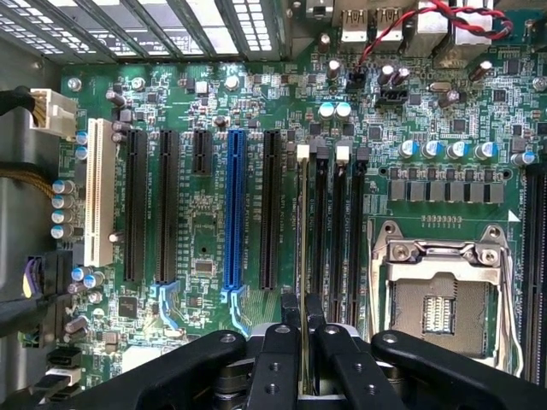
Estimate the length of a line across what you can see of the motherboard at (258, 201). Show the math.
True size ≈ 27.0 cm
Edge pixels: (58, 209), (525, 191)
Size in the image = sqrt((525 - 58)^2 + (209 - 191)^2) = 467 px
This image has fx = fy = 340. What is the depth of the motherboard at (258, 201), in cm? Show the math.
Distance = focal length * true size / size in the image = 340 * 27.0 / 467 = 19.7 cm
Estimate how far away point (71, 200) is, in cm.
20.6
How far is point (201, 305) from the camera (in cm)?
20.1
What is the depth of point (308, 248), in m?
0.19
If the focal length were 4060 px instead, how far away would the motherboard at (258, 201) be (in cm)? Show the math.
Distance = focal length * true size / size in the image = 4060 * 27.0 / 467 = 234.7 cm
